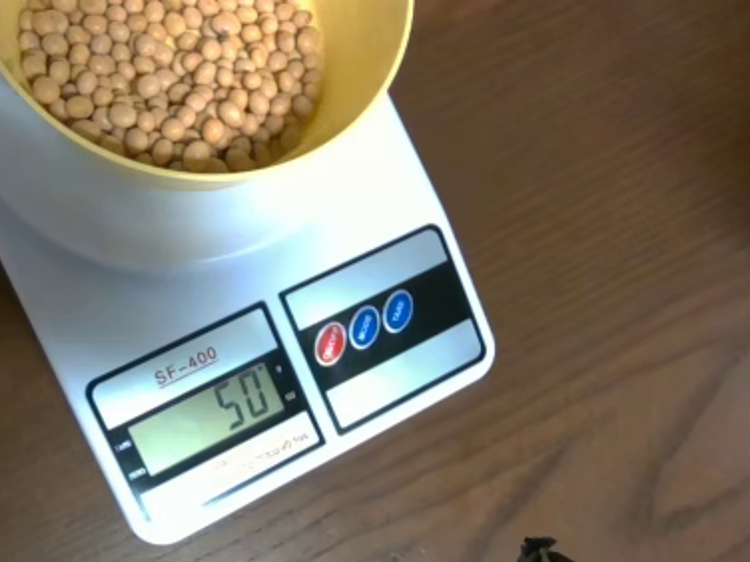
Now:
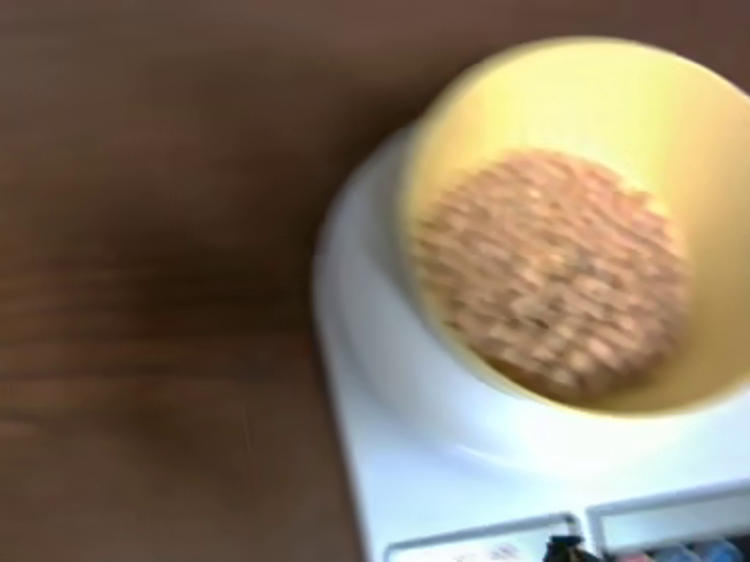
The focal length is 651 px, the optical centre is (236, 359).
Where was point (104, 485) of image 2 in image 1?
out of view
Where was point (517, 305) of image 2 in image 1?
[143, 86]
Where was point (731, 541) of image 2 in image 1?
[401, 287]
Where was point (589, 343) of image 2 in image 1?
[223, 113]
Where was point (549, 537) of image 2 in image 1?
[241, 328]
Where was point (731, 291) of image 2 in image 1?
[347, 32]
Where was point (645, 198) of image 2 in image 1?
out of view
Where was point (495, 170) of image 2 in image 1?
out of view
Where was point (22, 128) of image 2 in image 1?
out of view
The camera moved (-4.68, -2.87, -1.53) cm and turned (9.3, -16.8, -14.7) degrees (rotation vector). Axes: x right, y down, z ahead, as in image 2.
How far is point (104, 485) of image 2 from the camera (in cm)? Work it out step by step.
Match in image 1: out of view, so can't triangulate
Depth ≈ 26.2 cm
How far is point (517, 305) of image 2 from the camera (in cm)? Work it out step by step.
Match in image 1: (143, 86)
Lens distortion: small
With the camera's turn undone = (143, 86) rotated by (-9.3, 16.8, 14.7) degrees = (390, 210)
Shift in x = 390 - 517 = -127 px
Pixels from centre = 390 - 236 = 154 px
Depth = (focal length × move right - pixels from centre × move ahead) / shift = (651 × (-4.68) - 154 × (-1.53)) / (-127) = (-3046.68 - (-235.62)) / (-127) = -2811.06 / (-127) = 22.1 cm
